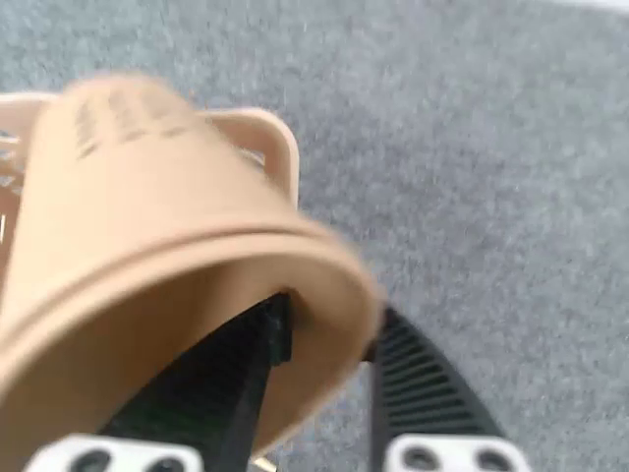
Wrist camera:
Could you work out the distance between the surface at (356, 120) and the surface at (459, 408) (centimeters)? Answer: Just about 26.8 cm.
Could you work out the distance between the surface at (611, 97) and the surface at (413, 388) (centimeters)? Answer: Just about 37.4 cm.
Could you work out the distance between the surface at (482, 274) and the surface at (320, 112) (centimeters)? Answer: Just about 16.5 cm.
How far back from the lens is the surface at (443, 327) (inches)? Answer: The depth is 11.9 in.
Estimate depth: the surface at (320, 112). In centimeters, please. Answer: I'd say 32.5 cm.
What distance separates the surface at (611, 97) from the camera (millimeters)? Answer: Maybe 362 mm.
